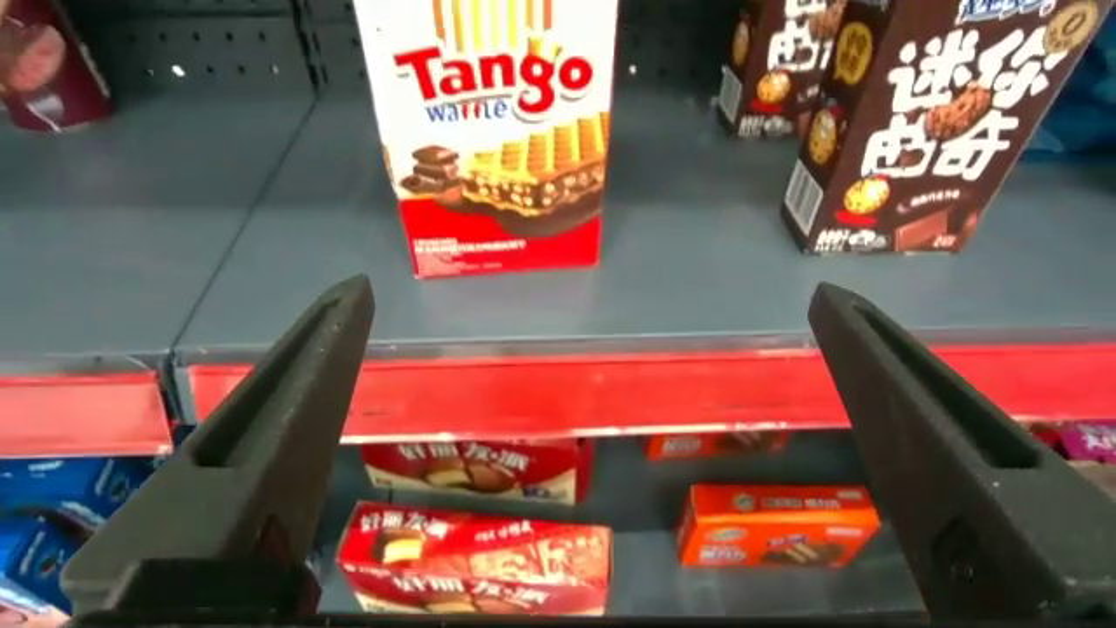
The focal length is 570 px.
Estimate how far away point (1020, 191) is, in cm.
33.8
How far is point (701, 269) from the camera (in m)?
0.285
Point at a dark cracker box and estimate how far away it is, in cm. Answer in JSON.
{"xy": [785, 34], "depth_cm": 33.5}
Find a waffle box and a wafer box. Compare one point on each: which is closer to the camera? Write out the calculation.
Waffle box: at (490, 68), depth ~ 21.9 cm
Wafer box: at (431, 560), depth ~ 46.6 cm
Compare the depths: 21.9 < 46.6
Closer to the camera: waffle box
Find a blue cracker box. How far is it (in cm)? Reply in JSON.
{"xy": [37, 546], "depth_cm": 47.2}
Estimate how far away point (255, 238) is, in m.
0.305
